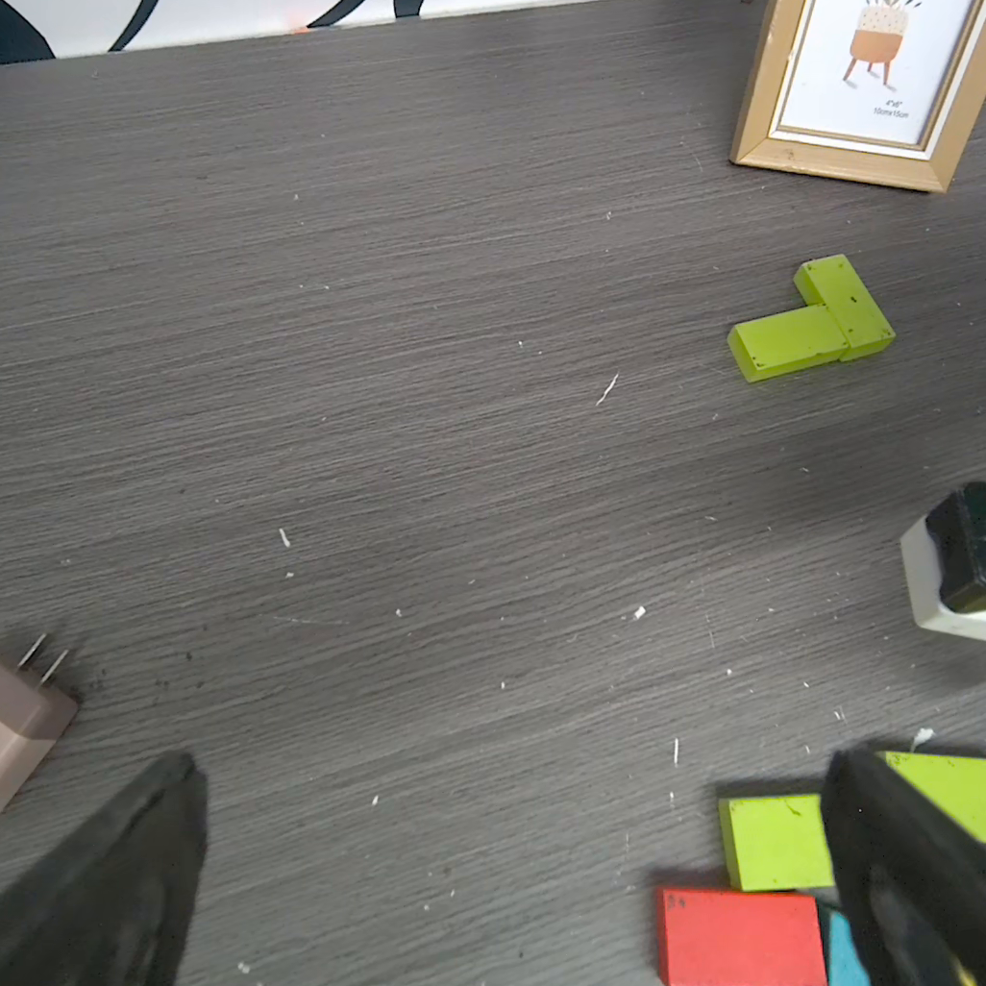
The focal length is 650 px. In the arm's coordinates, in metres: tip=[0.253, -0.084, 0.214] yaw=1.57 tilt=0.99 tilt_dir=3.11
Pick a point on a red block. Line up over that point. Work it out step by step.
Red block: at (739, 941)
Spot straight below the gripper: (483, 815)
Offset right in the image ≈ 0.096 m
Offset up in the image ≈ -0.039 m
Image right, in the arm's axes = (cos(yaw), sin(yaw)) = (cos(1.57), sin(1.57)) = (0.001, 1.000)
Image up, in the arm's axes = (-sin(yaw), cos(yaw)) = (-1.000, 0.001)
Move = offset right × image right + offset up × image up = 0.096 × (0.001, 1.000) + (-0.039) × (-1.000, 0.001) = (0.039, 0.096) m
New position = tip + move = (0.253, -0.084) + (0.039, 0.096) = (0.292, 0.012) m
Distance to move = √(0.039² + 0.096²) = 0.104 m
Lined up to begin with (within 0.02 m)? 0.104 ≥ 0.02, so no
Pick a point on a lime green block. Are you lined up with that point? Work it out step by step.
Lime green block: at (976, 789)
Spot straight below the gripper: (483, 815)
Offset right in the image ≈ 0.202 m
Offset up in the image ≈ 0.008 m
Image right, in the arm's axes = (cos(yaw), sin(yaw)) = (cos(1.57), sin(1.57)) = (0.001, 1.000)
Image up, in the arm's axes = (-sin(yaw), cos(yaw)) = (-1.000, 0.001)
Move = offset right × image right + offset up × image up = 0.202 × (0.001, 1.000) + 0.008 × (-1.000, 0.001) = (-0.008, 0.202) m
New position = tip + move = (0.253, -0.084) + (-0.008, 0.202) = (0.245, 0.118) m
Distance to move = √((-0.008)² + 0.202²) = 0.202 m
Lined up (within 0.02 m)? 0.202 ≥ 0.02, so no
